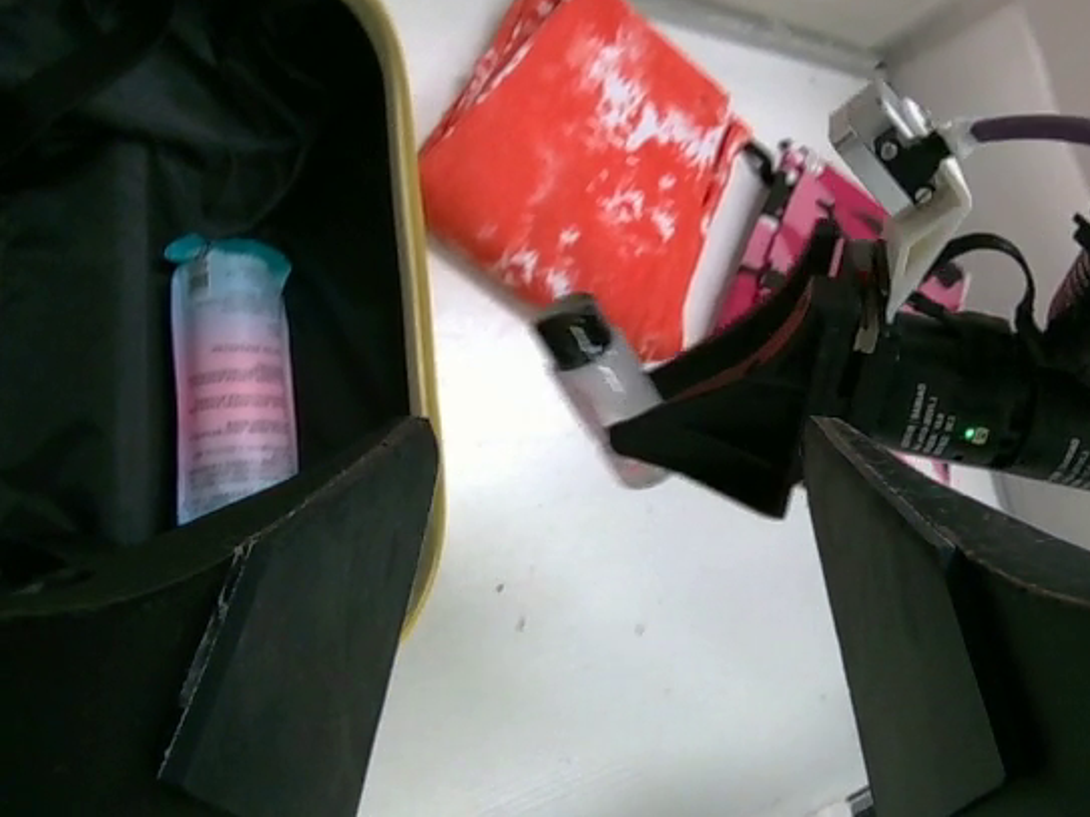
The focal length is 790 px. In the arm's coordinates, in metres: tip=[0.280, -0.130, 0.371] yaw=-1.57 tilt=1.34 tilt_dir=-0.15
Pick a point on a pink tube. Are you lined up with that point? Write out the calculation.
Pink tube: at (231, 376)
Spot straight below the gripper: (280, 598)
Offset right in the image ≈ -0.049 m
Offset up in the image ≈ 0.106 m
Image right, in the arm's axes = (cos(yaw), sin(yaw)) = (cos(-1.57), sin(-1.57)) = (0.001, -1.000)
Image up, in the arm's axes = (-sin(yaw), cos(yaw)) = (1.000, 0.001)
Move = offset right × image right + offset up × image up = -0.049 × (0.001, -1.000) + 0.106 × (1.000, 0.001) = (0.106, 0.049) m
Goal = tip + move = (0.280, -0.130) + (0.106, 0.049) = (0.386, -0.081) m
Length of the move = √(0.106² + 0.049²) = 0.117 m
Lined up (within 0.02 m)? 0.117 ≥ 0.02, so no
